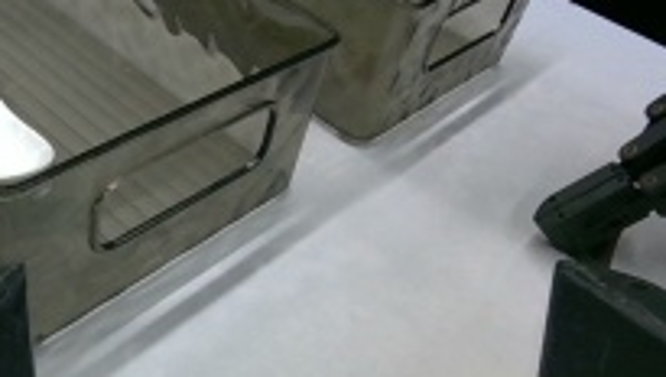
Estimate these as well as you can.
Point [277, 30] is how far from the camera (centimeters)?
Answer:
28.9
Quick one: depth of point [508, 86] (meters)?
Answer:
0.439
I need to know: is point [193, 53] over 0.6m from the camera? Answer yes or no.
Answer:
No.
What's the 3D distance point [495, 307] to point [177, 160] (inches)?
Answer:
5.8
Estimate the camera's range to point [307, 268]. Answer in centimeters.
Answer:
28.4
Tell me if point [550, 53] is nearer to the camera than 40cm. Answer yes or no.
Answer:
No.
